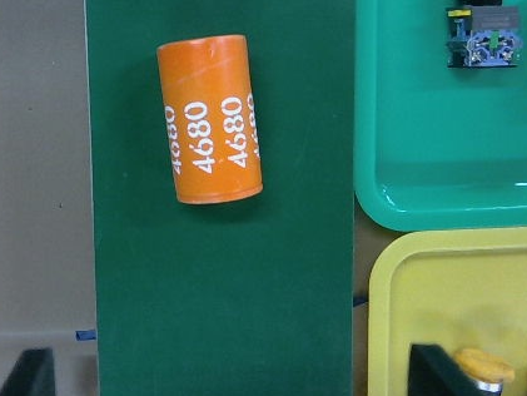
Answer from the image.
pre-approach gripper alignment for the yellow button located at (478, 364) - right 7 inches, down 4 inches
